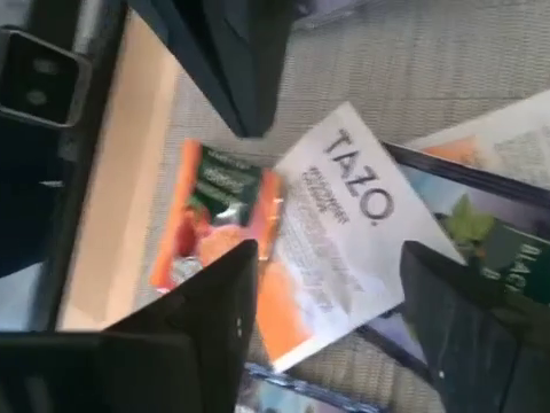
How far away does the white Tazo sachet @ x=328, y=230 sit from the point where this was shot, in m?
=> 0.126
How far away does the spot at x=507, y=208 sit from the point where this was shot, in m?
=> 0.099
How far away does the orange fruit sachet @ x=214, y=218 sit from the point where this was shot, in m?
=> 0.153
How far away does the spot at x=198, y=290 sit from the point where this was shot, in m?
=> 0.076
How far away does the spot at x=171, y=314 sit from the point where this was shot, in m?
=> 0.066
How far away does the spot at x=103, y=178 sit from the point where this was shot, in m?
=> 0.227
